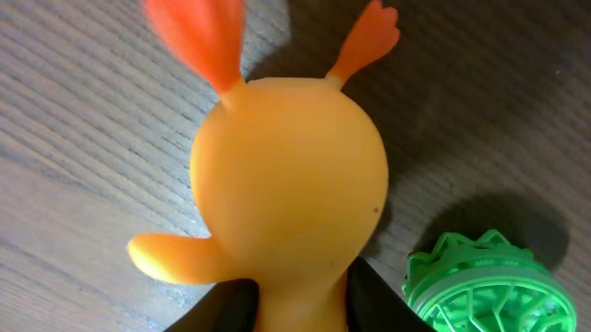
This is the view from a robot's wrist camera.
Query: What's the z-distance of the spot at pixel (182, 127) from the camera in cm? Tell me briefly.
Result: Approximately 10.8 cm.
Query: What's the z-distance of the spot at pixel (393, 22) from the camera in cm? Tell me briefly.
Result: Approximately 8.2 cm.
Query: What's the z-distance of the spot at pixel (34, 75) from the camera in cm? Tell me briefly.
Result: Approximately 10.5 cm.
